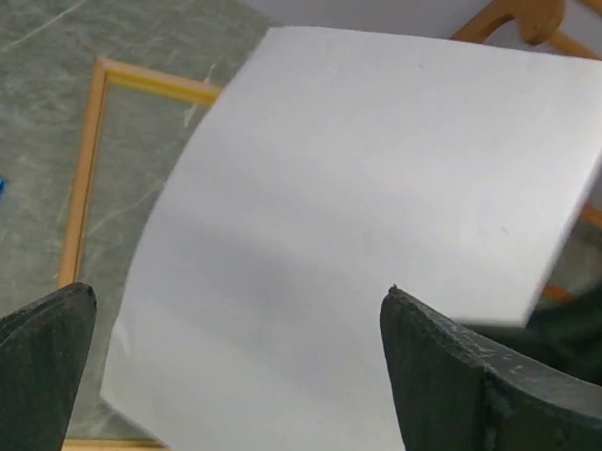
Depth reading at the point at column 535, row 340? 29.0 cm
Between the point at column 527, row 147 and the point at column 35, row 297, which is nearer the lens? The point at column 527, row 147
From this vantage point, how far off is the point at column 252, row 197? 39.1 cm
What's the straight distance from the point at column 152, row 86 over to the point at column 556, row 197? 47.9 cm
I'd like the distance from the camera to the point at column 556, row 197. 30.2 cm
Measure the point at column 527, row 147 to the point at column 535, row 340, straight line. 11.1 cm
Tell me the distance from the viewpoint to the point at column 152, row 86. 61.9 cm
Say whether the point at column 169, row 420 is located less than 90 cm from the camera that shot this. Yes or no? Yes
